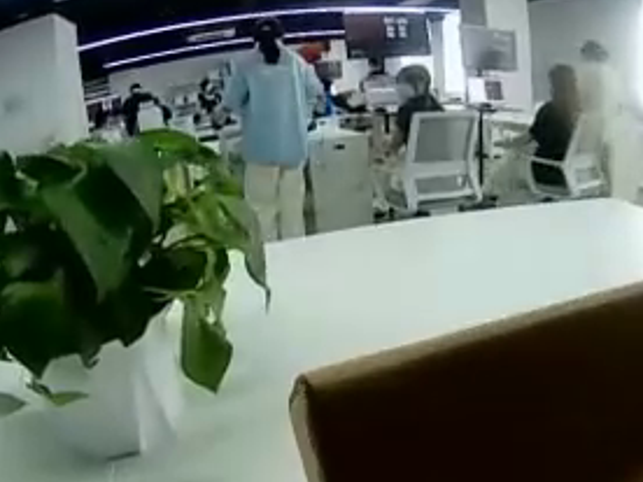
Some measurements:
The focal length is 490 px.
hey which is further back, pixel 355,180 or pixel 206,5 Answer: Pixel 206,5.
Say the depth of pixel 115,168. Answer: 31.3 cm, roughly.
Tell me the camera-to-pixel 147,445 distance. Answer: Looks like 42.0 cm.
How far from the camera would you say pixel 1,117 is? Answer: The camera is 435.5 cm from pixel 1,117.
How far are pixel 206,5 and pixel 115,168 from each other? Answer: About 621.2 cm.
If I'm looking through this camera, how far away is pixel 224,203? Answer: 42.9 cm or so.
